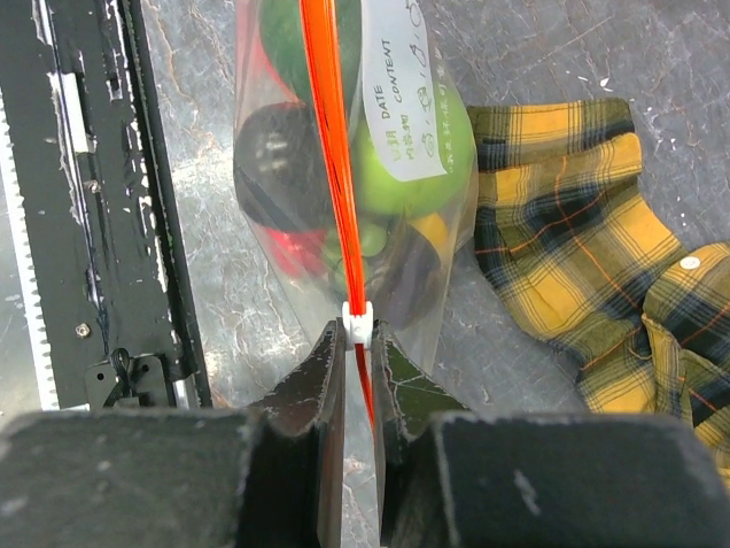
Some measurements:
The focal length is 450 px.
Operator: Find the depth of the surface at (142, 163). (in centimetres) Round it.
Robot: 38
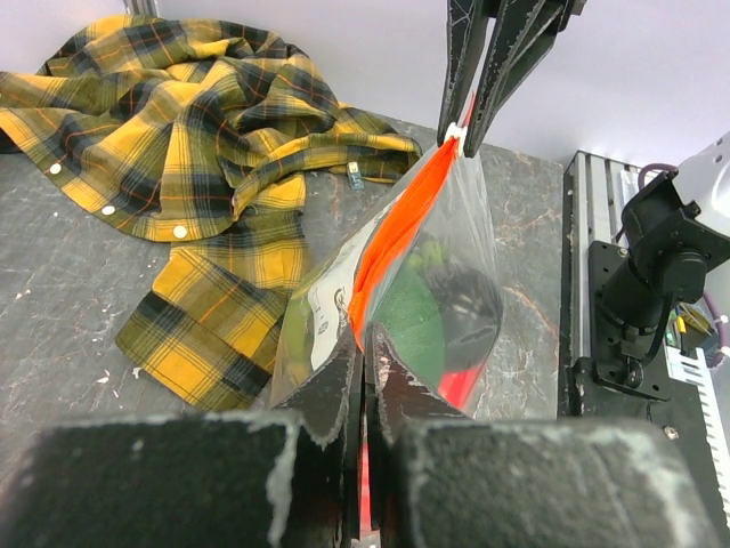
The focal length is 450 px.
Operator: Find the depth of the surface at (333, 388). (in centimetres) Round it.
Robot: 9
